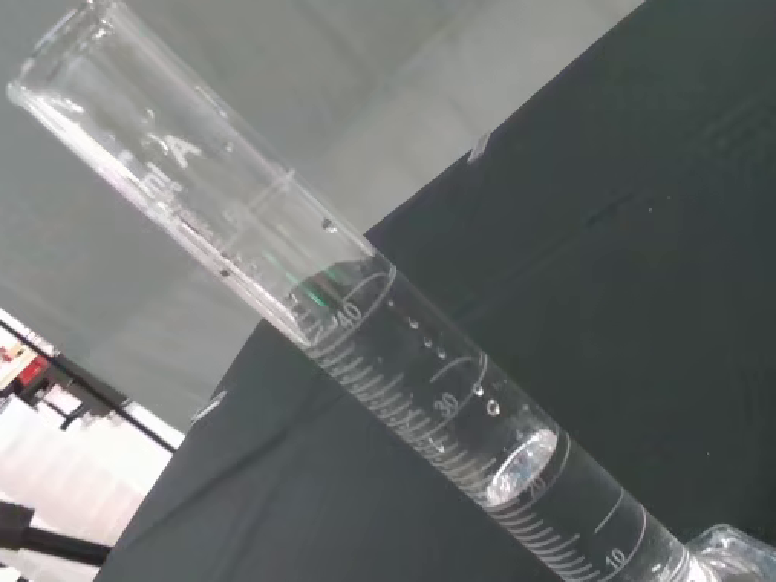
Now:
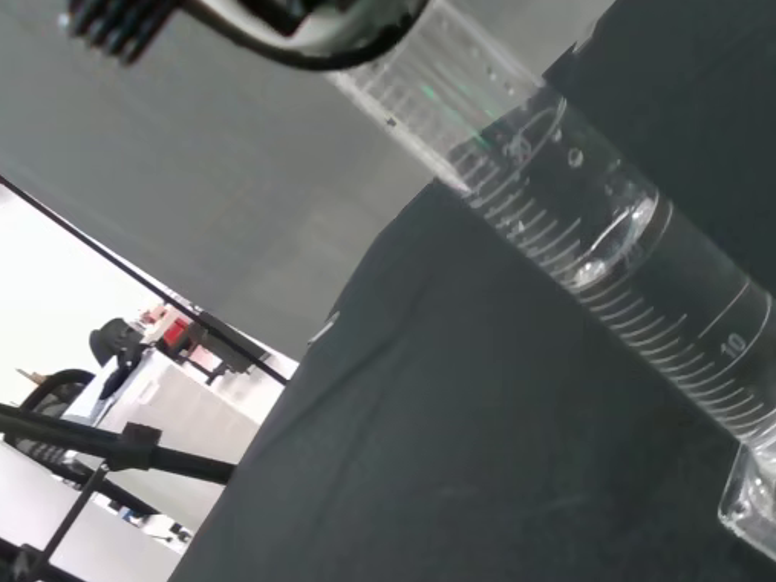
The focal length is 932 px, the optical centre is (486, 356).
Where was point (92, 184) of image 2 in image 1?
out of view
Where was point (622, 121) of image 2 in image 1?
[515, 250]
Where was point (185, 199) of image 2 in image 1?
[63, 250]
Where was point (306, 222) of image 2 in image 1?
[190, 280]
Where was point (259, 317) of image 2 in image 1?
[132, 372]
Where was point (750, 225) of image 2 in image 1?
[629, 390]
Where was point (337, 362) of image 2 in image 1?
[224, 448]
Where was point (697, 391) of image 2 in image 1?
out of view
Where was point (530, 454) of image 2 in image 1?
out of view
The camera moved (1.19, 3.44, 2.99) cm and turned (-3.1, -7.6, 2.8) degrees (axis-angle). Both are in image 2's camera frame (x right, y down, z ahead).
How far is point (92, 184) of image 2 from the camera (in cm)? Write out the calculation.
In image 1: out of view, so can't triangulate
Depth: about 164.2 cm
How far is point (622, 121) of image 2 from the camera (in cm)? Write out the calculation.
In image 1: (515, 250)
Lens distortion: small
With the camera's turn undone = (515, 250) rotated by (3.1, 7.6, -2.8) degrees = (634, 192)
Shift in y = 192 - 121 = 71 px
Pixels from centre = 192 - 356 = -164 px
Depth = (focal length * move down - pixels from centre * move ahead) / shift = (932 * 3.44 - (-164) * 2.99) / 71 = (3206.08 - (-490.36)) / 71 = 3696.44 / 71 = 52.1 cm
